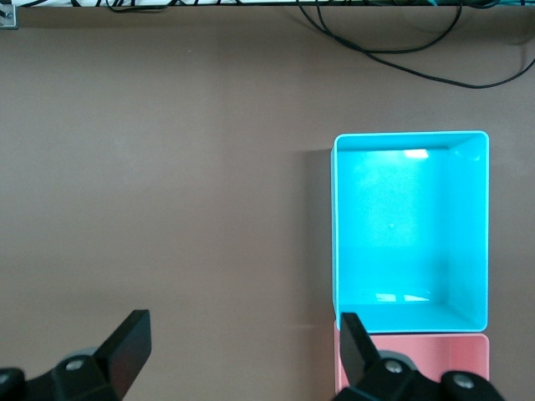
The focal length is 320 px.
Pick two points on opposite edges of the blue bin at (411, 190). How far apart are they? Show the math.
Actual size: about 32.5 cm
Edges: (409, 133), (412, 331)
Apparent size = sqrt((412 - 409)^2 + (331 - 133)^2) = 198 px
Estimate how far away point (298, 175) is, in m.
0.615
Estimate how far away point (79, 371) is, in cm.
10.2
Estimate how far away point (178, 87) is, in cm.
61.6
